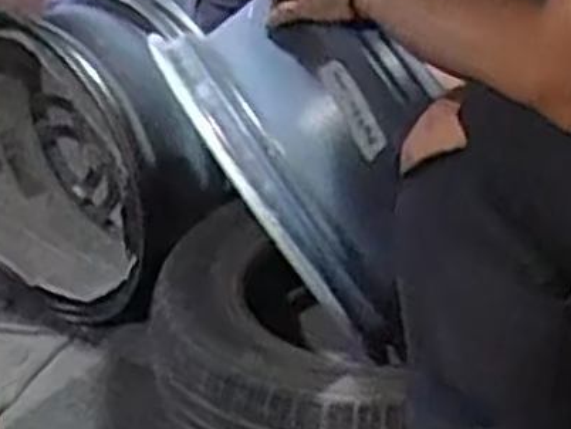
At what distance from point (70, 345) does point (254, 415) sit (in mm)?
402

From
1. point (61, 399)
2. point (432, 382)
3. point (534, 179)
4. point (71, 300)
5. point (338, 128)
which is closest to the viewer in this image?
point (534, 179)

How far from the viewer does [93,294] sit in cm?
134.9

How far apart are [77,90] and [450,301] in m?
0.602

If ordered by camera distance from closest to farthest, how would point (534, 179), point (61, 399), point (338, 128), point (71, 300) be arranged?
1. point (534, 179)
2. point (338, 128)
3. point (61, 399)
4. point (71, 300)

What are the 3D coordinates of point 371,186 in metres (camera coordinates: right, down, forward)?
(0.076, -0.024, 0.920)

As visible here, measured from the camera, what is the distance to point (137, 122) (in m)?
1.205

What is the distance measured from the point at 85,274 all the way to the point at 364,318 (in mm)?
543

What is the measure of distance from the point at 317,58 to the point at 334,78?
0.023m

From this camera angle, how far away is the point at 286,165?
913 mm

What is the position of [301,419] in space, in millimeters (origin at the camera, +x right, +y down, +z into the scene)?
(15, 185, 953)

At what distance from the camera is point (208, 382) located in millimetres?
1011

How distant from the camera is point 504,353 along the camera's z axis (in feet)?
2.539

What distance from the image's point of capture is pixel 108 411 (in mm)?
1188

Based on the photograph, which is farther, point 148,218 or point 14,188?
point 14,188

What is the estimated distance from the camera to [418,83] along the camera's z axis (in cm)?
87.0

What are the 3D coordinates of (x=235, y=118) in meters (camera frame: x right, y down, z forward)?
(-0.043, -0.083, 0.916)

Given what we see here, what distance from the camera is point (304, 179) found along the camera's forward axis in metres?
0.919

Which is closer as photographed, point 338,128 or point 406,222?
point 406,222

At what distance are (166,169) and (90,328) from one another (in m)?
0.244

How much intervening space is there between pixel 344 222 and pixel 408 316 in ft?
0.569

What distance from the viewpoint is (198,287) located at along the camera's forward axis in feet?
3.611

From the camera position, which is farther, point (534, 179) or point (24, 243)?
point (24, 243)
